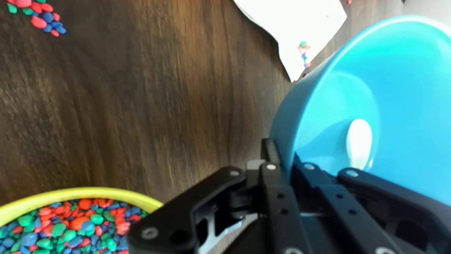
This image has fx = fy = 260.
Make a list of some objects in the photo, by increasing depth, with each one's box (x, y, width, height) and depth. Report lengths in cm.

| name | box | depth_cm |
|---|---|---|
| yellow bowl | [0, 187, 163, 40] | 14.0 |
| colorful pebble | [0, 199, 147, 55] | 17.3 |
| white plastic spoon | [346, 119, 26, 51] | 21.7 |
| white paper | [234, 0, 113, 82] | 28.5 |

